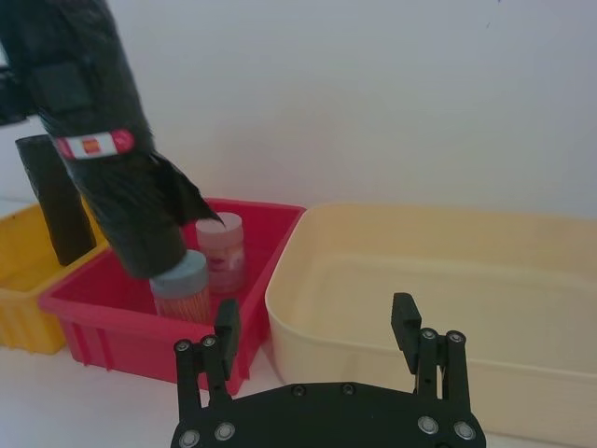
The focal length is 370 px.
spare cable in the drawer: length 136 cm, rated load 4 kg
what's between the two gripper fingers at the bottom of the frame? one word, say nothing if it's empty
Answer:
Nothing
quick q: the garbage bag at (103,141) farther from cam than the surface at (321,217)? Yes or no?
Answer:
No.
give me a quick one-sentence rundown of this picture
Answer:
Yellow, red and cream plastic containers sit on a white surface, with two lidded jars in the red one, a black roll-like object with a red and white label at upper left, and an open black gripper at the bottom.
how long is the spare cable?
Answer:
The spare cable is 136 cm long.
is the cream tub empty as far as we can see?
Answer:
Yes, looks empty.
